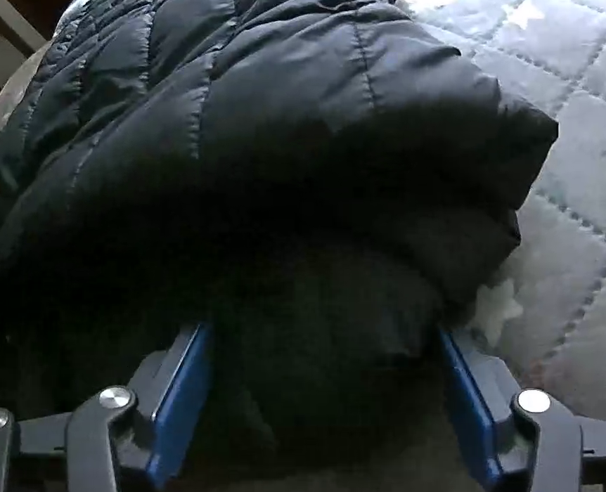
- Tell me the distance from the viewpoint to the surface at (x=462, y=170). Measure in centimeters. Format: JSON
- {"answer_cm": 10.5}
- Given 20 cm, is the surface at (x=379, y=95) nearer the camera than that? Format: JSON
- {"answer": true}
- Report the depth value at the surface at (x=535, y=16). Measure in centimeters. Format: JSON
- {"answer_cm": 16.3}
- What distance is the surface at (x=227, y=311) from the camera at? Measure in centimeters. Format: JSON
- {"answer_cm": 11.9}
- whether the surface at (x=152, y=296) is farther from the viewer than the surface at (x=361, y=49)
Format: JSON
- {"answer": true}
